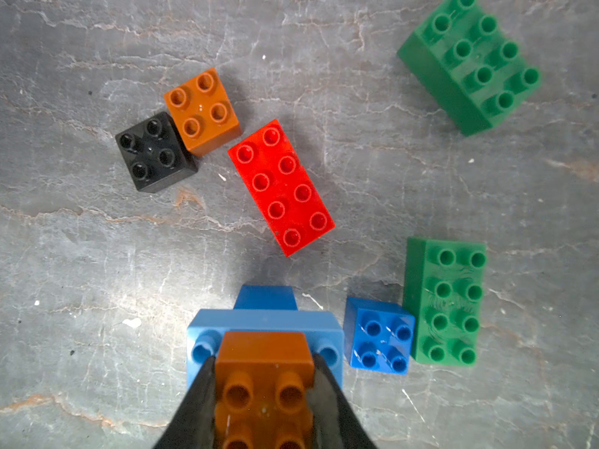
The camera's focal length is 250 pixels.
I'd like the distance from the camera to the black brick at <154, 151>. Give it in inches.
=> 5.4 in
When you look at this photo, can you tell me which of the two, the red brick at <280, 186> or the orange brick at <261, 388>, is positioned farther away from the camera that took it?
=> the red brick
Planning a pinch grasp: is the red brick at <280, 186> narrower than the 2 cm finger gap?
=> no
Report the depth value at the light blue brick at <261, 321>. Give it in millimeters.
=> 108 mm
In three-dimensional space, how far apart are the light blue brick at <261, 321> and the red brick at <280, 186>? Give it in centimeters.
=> 6.5 cm
